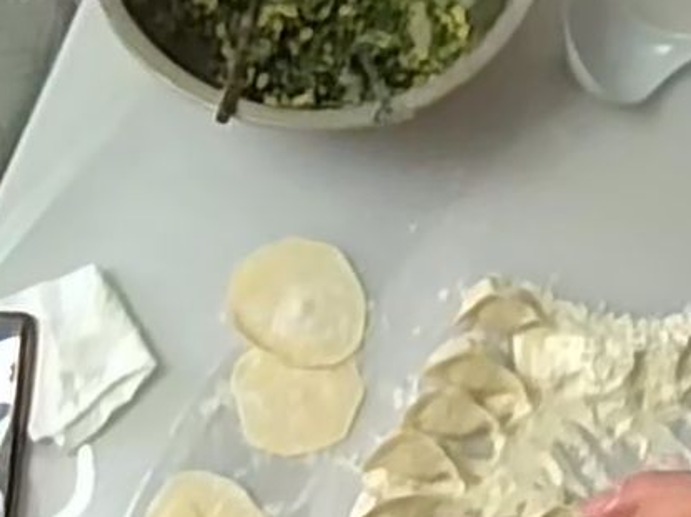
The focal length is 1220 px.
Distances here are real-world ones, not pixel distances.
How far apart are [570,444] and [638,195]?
167 mm

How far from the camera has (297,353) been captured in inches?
29.62

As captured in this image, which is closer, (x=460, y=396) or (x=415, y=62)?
(x=460, y=396)

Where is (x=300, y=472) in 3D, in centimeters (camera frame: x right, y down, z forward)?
(-2.7, 12.9, 73.3)

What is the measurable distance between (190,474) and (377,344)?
0.136 meters

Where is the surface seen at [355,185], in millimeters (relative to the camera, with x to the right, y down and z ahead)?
(7, -46, 777)

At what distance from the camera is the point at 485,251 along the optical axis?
0.760 m

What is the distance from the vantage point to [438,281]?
2.480 feet

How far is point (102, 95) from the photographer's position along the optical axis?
0.805 metres

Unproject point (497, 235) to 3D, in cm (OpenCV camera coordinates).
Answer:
(9.5, -1.5, 76.4)

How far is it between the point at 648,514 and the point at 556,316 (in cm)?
44.3

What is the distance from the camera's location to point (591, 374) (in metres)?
0.718

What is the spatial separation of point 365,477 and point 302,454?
0.046 meters

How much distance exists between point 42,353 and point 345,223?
0.662 feet

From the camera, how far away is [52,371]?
2.486 feet

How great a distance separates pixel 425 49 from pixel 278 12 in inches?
3.82

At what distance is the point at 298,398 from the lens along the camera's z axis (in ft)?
2.446

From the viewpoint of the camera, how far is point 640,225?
0.762 meters

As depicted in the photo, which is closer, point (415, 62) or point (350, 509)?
point (350, 509)

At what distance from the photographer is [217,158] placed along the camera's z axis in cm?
78.0
